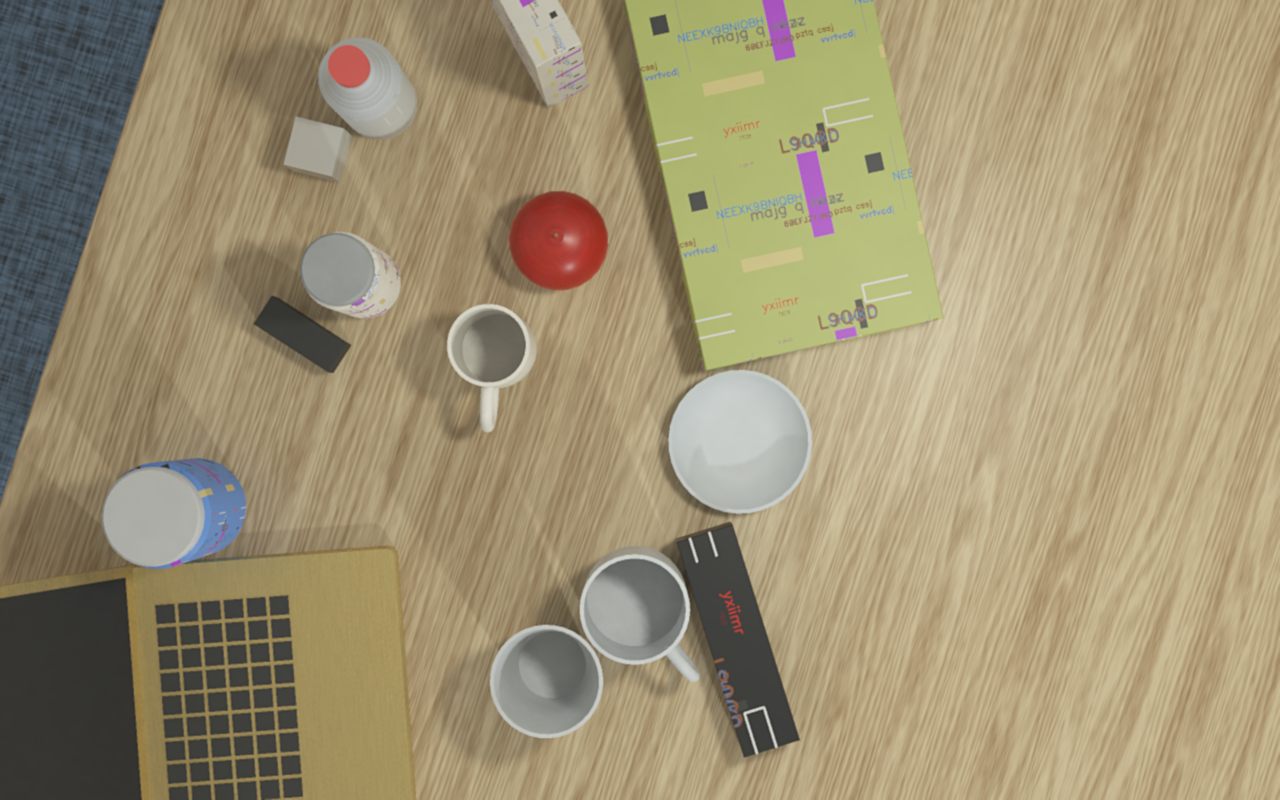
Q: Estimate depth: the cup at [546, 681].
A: 1.47 meters.
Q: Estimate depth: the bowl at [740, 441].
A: 1.47 meters.
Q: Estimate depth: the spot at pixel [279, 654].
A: 1.46 meters.
